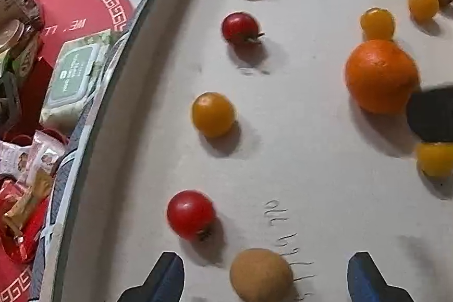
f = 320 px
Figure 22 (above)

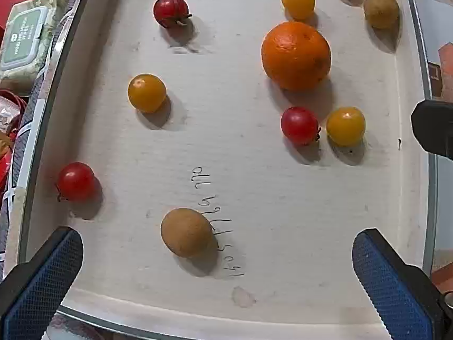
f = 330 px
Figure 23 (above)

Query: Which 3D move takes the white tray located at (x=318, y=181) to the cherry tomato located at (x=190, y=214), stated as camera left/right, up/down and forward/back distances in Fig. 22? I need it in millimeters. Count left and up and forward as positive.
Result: (+55, -13, -21)
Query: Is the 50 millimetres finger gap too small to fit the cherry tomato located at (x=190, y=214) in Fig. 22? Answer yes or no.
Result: no
